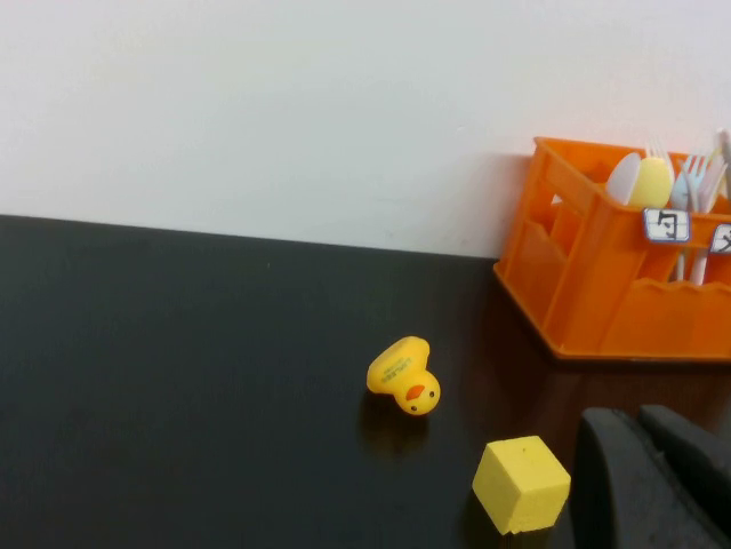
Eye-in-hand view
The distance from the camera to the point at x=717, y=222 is 19.7 in.
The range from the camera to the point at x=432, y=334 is 21.6 in.
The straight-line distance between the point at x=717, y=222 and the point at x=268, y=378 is 13.3 in.
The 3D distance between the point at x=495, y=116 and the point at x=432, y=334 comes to 8.1 in.
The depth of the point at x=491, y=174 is 25.0 in.
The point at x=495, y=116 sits 23.8 in from the camera.
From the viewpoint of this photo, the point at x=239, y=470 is 15.3 in away.
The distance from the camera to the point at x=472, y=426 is 18.2 in.
